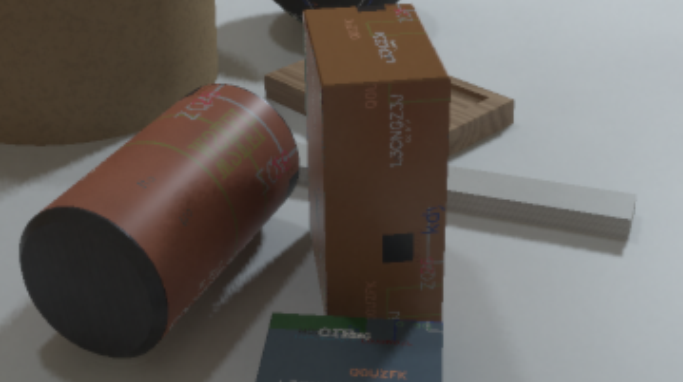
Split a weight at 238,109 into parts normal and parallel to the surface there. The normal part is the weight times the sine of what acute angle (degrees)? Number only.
67
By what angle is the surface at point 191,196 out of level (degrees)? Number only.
46
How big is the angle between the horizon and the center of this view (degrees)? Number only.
30
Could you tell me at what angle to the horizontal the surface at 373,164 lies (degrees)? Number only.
90
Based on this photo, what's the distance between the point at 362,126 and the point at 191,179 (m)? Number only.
0.07
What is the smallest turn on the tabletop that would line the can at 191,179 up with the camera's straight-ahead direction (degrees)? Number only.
23
